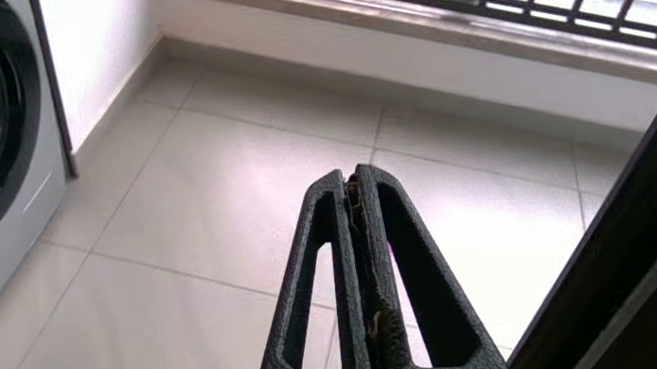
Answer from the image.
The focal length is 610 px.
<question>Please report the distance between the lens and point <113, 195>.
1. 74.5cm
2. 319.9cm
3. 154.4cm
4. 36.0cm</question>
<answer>3.</answer>
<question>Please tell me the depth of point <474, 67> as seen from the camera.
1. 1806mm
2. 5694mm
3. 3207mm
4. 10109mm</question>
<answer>1.</answer>
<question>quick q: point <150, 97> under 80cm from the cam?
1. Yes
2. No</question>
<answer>2.</answer>
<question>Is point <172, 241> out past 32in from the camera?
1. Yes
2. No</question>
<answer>1.</answer>
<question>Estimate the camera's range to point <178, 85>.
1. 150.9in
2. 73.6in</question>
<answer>2.</answer>
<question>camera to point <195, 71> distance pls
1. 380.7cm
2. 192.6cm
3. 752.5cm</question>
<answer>2.</answer>
